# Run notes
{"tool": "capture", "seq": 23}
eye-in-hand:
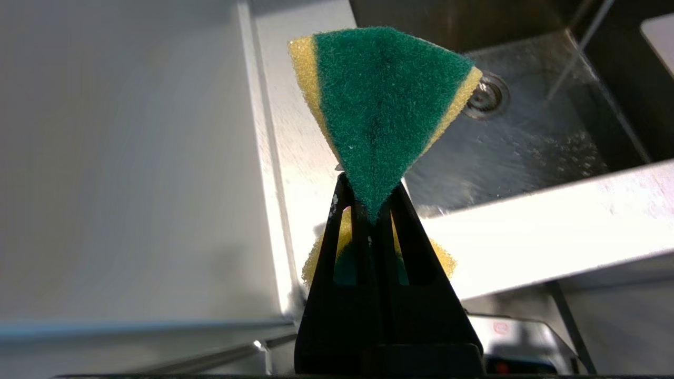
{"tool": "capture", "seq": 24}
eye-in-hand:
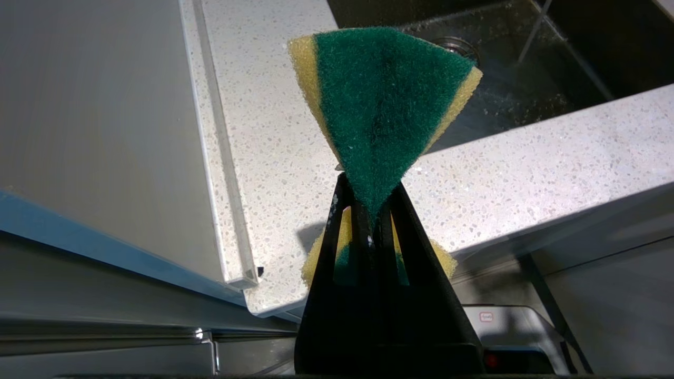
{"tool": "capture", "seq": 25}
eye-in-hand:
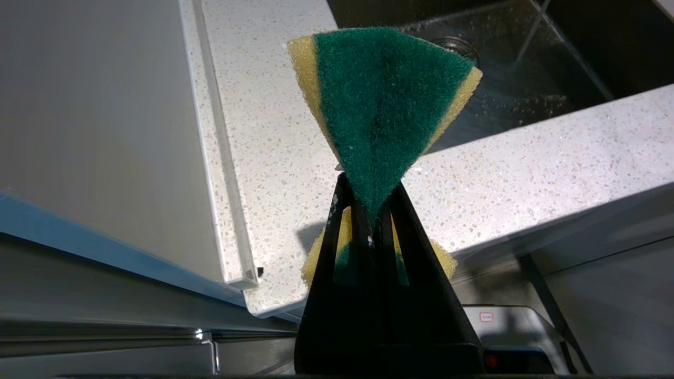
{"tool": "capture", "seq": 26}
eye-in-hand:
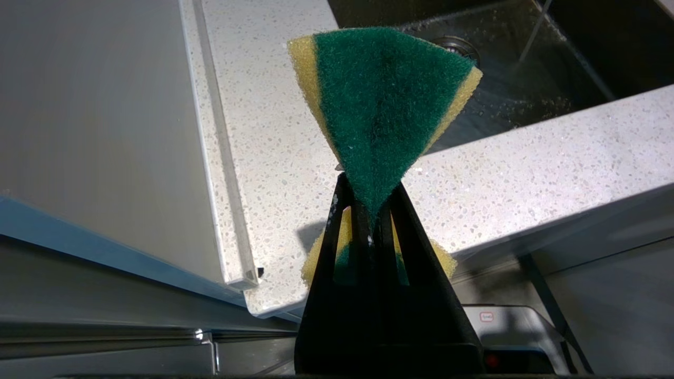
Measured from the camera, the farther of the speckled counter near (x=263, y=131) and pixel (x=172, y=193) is the speckled counter near (x=263, y=131).
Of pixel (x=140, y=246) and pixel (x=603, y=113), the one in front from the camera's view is pixel (x=140, y=246).
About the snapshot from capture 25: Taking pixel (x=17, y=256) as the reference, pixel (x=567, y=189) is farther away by 19.9 centimetres.
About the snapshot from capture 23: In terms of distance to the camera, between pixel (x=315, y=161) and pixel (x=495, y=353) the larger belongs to pixel (x=495, y=353).
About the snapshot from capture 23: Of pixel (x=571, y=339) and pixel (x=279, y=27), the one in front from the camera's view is pixel (x=279, y=27).
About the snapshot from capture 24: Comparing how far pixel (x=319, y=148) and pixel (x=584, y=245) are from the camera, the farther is pixel (x=584, y=245).
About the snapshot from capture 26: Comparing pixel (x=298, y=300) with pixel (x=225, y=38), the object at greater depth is pixel (x=225, y=38).
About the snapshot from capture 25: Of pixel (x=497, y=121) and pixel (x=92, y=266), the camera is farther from pixel (x=497, y=121).
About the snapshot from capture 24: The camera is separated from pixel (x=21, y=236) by 12.1 centimetres.
